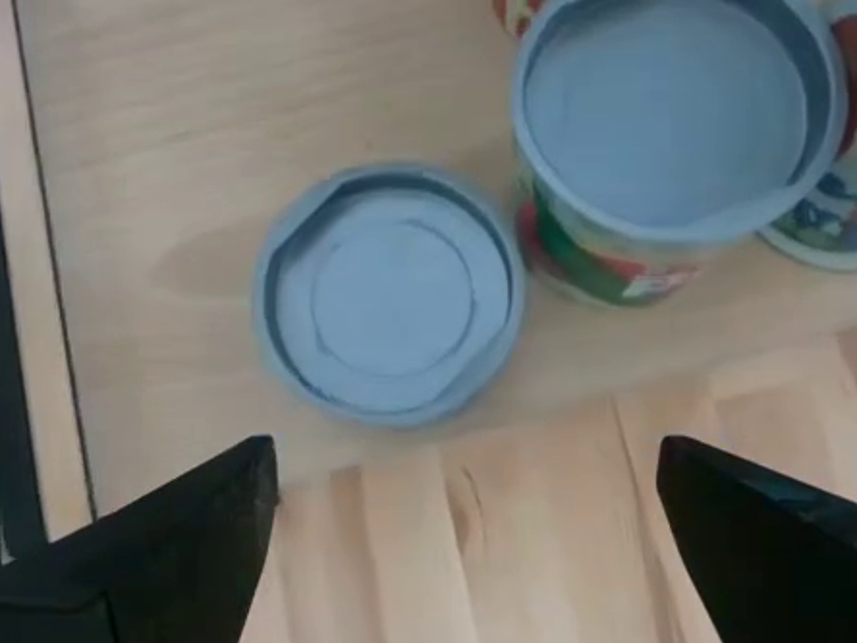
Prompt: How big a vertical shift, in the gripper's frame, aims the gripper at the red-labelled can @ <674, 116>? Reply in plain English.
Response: Should be 5.6 centimeters up.

